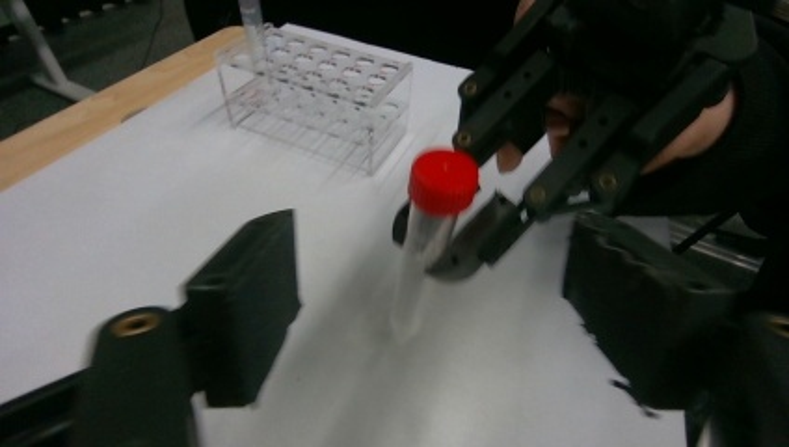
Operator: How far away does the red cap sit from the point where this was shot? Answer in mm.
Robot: 127 mm.
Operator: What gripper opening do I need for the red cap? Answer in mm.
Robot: 21 mm.
